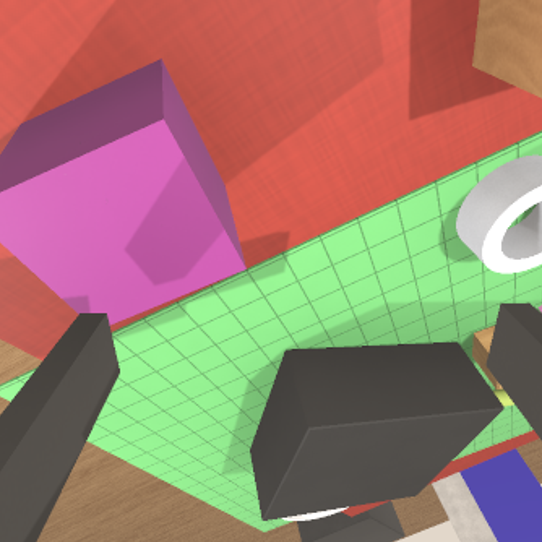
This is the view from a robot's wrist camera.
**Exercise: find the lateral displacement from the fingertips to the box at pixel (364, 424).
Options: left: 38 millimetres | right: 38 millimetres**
right: 38 millimetres

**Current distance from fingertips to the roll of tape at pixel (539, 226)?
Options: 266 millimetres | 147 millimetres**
147 millimetres

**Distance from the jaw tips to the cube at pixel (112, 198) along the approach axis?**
6 millimetres

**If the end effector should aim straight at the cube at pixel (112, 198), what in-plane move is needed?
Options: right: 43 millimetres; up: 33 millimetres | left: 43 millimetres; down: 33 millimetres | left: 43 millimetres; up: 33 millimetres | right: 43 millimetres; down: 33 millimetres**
left: 43 millimetres; up: 33 millimetres

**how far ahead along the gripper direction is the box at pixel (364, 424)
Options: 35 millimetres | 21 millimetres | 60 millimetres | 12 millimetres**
60 millimetres

